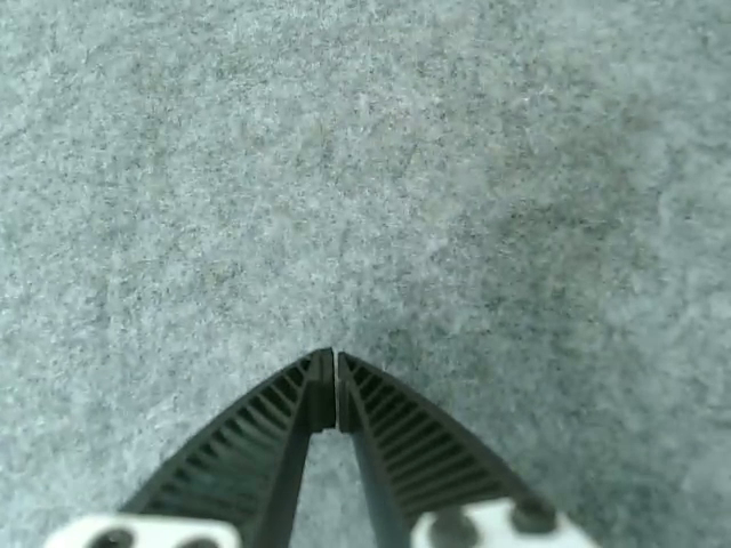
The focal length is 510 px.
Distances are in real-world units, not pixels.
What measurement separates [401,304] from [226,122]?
9.1cm

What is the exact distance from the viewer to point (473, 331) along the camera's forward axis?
0.155 meters

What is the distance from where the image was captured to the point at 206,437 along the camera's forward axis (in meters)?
0.094

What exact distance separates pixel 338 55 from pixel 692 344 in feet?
0.486

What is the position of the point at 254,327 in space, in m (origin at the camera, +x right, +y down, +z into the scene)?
(-0.035, 0.017, 0.163)

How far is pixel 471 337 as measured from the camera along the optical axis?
15.5 centimetres

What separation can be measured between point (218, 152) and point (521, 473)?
0.141 meters

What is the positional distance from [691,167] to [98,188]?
197 mm

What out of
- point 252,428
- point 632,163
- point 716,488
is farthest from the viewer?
point 632,163

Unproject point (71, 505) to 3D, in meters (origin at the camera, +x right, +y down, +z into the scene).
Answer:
(-0.088, 0.069, 0.155)

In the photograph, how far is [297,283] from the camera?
165 millimetres

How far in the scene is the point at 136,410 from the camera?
160 mm

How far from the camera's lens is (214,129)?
7.25 inches

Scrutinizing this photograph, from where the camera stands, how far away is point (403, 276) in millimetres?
162

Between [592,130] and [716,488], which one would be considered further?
[592,130]

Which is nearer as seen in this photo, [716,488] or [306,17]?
[716,488]

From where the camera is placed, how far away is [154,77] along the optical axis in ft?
0.634

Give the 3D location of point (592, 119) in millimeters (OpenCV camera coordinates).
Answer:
(74, -51, 169)

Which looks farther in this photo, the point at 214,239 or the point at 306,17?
the point at 306,17

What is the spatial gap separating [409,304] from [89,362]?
0.104 meters

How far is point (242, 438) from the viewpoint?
9.6 centimetres

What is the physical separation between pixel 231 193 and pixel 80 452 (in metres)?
0.094

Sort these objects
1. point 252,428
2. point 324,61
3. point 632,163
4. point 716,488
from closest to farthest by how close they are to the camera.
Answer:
point 252,428
point 716,488
point 632,163
point 324,61
